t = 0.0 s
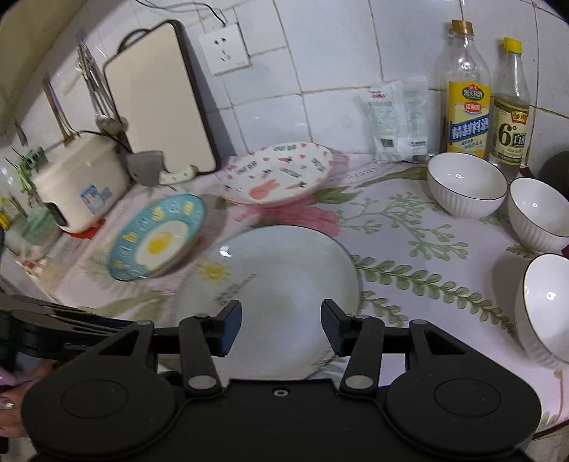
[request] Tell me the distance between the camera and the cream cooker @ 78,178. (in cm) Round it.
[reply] 49 cm
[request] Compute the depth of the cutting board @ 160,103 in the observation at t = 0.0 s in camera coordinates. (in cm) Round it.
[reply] 47 cm
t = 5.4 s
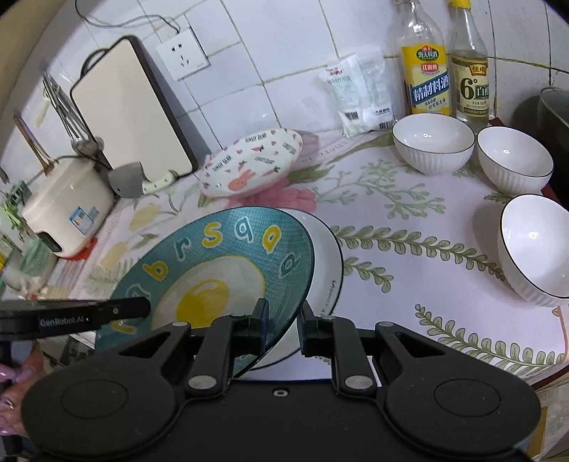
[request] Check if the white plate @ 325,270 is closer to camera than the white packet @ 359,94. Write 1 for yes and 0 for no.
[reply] 1
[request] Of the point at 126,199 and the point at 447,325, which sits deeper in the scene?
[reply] The point at 126,199
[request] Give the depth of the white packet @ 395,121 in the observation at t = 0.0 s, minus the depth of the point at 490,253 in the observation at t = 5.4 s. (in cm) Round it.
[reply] 15 cm
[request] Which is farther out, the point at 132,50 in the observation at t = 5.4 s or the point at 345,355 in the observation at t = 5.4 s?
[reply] The point at 132,50 in the observation at t = 5.4 s
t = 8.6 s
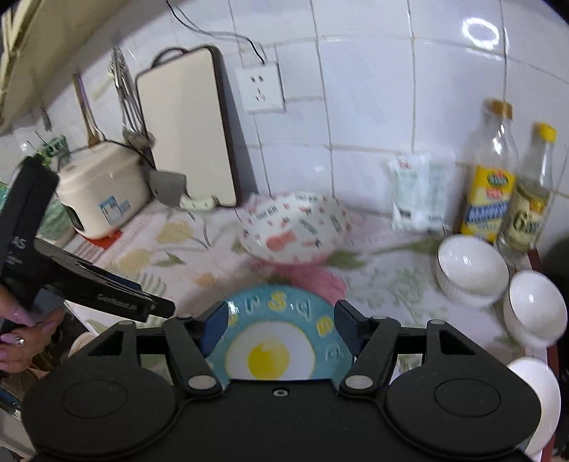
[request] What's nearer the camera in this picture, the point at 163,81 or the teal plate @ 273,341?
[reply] The teal plate @ 273,341
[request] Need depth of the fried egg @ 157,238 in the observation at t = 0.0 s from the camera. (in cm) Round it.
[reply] 44 cm
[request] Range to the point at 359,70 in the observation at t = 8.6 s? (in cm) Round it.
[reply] 33 cm
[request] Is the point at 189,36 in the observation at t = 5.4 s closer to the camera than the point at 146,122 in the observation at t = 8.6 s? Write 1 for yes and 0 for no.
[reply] 1
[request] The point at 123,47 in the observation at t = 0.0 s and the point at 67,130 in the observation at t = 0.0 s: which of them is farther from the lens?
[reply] The point at 67,130 in the observation at t = 0.0 s
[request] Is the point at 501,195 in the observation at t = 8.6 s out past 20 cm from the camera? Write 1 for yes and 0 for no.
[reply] 1
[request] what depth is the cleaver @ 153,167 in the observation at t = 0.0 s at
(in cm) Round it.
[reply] 59 cm
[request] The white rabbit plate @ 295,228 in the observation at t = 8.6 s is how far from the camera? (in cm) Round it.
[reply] 49 cm
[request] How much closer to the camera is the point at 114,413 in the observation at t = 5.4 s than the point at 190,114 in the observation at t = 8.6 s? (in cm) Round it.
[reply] 45 cm
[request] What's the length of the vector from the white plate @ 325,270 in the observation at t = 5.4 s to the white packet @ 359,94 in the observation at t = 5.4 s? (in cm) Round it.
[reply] 31 cm
